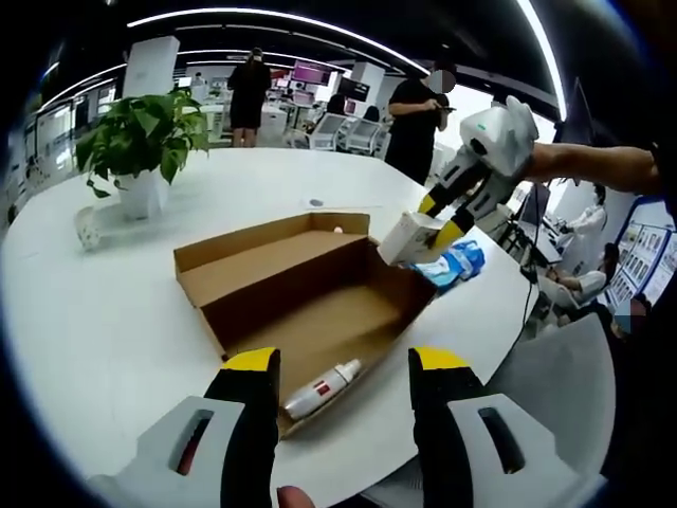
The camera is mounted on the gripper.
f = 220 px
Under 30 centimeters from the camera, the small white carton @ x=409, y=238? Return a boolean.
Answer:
True
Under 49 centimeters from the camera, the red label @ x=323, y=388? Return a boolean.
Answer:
True
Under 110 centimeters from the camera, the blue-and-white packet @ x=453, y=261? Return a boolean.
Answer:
True
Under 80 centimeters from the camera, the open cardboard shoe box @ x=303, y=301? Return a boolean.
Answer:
True
